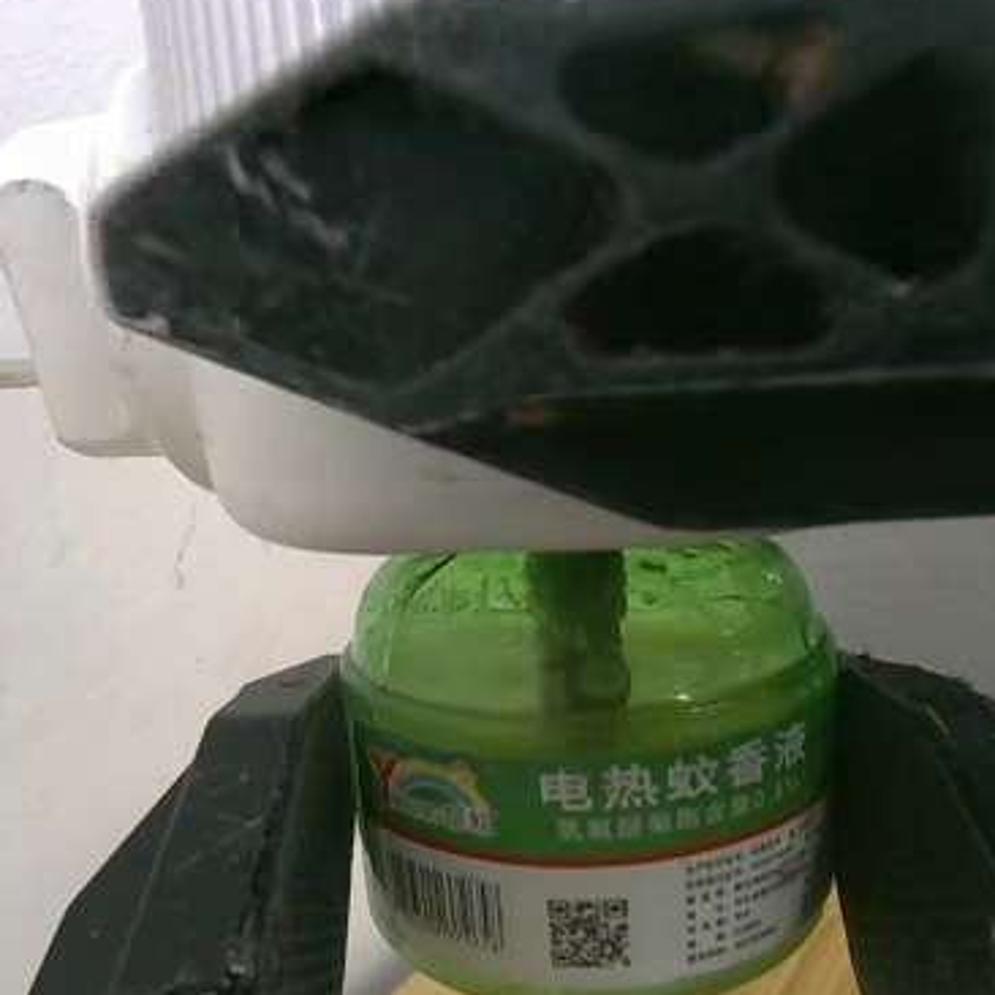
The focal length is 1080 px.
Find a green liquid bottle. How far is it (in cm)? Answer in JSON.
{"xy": [588, 778], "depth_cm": 7.6}
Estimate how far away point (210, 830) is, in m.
0.069
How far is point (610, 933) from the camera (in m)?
0.079
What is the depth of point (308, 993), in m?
0.072
